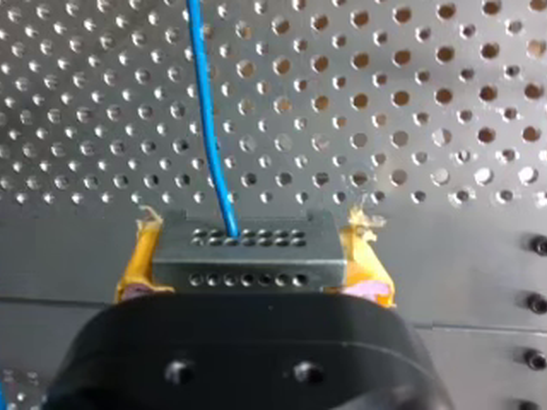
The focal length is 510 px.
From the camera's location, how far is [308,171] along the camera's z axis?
0.902 ft

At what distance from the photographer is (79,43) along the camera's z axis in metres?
0.294

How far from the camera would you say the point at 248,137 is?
0.920 feet

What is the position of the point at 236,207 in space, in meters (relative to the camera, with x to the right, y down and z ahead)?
(-0.021, 0.001, 0.288)

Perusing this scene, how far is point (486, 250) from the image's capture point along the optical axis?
0.863 ft

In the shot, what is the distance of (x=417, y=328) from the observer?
0.911 feet

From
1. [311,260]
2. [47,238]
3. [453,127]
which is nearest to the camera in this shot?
[311,260]

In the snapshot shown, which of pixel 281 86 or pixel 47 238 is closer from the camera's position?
pixel 281 86

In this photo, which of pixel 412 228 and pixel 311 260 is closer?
pixel 311 260

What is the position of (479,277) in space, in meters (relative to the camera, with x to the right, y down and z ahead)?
(0.104, 0.037, 0.266)

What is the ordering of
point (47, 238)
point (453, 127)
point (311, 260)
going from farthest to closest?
point (47, 238) → point (453, 127) → point (311, 260)

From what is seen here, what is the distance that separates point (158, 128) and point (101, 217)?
0.219 ft

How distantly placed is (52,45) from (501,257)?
0.897 ft

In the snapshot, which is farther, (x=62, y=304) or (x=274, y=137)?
(x=62, y=304)

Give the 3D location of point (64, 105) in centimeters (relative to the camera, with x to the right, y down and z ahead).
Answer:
(-12.4, -5.9, 29.9)

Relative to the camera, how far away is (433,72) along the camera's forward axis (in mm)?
254

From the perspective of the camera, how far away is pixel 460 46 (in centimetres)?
25.0

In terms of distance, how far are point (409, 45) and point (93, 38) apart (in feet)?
0.566

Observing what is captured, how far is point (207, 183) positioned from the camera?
28.9 centimetres

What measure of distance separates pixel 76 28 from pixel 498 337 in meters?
0.285

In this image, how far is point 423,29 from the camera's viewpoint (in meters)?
0.252

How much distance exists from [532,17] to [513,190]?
0.080 m

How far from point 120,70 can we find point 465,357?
0.245 m
